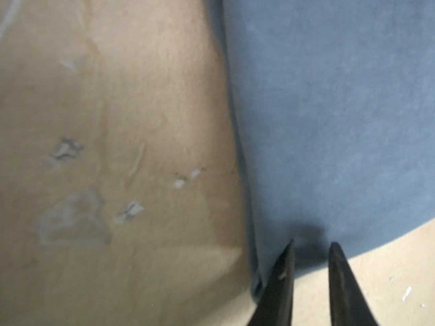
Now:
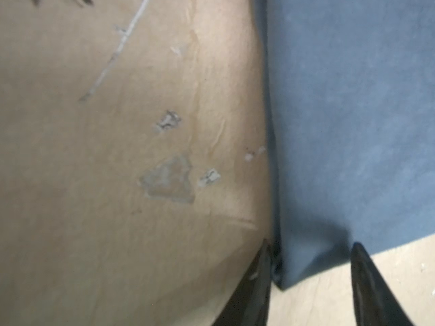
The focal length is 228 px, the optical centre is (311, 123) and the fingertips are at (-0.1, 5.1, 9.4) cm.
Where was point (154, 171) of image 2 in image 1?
[51, 212]
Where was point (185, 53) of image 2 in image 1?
[82, 67]
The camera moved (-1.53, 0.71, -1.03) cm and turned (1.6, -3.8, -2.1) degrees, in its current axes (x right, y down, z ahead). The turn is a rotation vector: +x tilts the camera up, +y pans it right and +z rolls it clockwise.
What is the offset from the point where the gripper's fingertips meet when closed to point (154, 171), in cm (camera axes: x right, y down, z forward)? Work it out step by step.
Match in image 1: (51, 212)
Lens distortion: small
Corrected for the turn = (51, 212) rotated by (-1.6, 3.8, 2.1) degrees = (78, 204)
Shift in x = 78 − 154 = -76 px
Pixels from centre = 78 − 311 = -233 px
Depth = (focal length × move right − pixels from centre × move ahead) / shift = (228 × (-1.53) − (-233) × (-1.03)) / (-76) = (-348.84 − 239.99) / (-76) = -588.83 / (-76) = 7.7 cm
Right of the camera = (x − centre x) × depth / focal length = (154 − 311) × 7.7 / 228 = -5.3 cm
Down from the camera = (y − centre y) × depth / focal length = (171 − 123) × 7.7 / 228 = 1.6 cm
Offset = (right, down, depth) − fingertips = (-5.3, 1.6, 7.7) − (-0.1, 5.1, 9.4) = (-5.2, -3.5, -1.7) cm
Would the fingertips close on that exact spot? no
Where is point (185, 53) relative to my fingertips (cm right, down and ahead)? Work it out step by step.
Match in image 1: (82, 67)
Lens distortion: small
Corrected for the turn = (82, 67) rotated by (-1.6, 3.8, 2.1) degrees = (114, 69)
Shift in x = 114 − 185 = -71 px
Pixels from centre = 114 − 311 = -197 px
Depth = (focal length × move right − pixels from centre × move ahead) / shift = (228 × (-1.53) − (-197) × (-1.03)) / (-71) = (-348.84 − 202.91) / (-71) = -551.75 / (-71) = 7.8 cm
Right of the camera ≈ -4.3 cm
Down from the camera ≈ -2.2 cm
Offset = (right, down, depth) − fingertips = (-4.3, -2.2, 7.8) − (-0.1, 5.1, 9.4) = (-4.2, -7.3, -1.6) cm
Would the fingertips close on that exact spot? no
